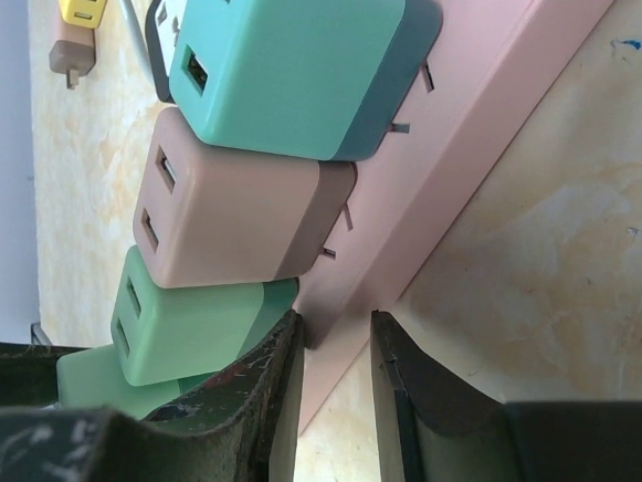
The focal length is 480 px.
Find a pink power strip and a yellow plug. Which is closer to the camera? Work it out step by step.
Pink power strip: pixel (517, 28), depth ≈ 9.3 cm
Yellow plug: pixel (79, 12), depth ≈ 36.1 cm
Comparison: 9.3 < 36.1
Closer to the camera: pink power strip
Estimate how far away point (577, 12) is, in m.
0.098
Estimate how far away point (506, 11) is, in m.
0.094
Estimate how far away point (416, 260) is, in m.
0.140
